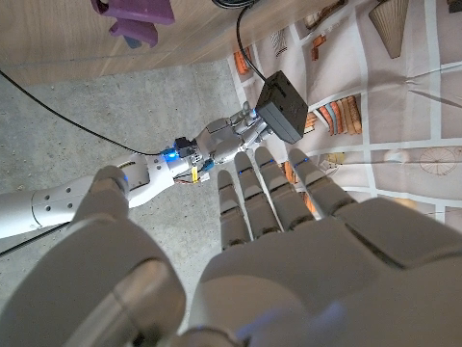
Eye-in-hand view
**Width across the speaker, please.**
Around 10.8 cm, I'd say.

**Give the depth of the speaker relative to the camera.**
Depth: 35.4 cm.

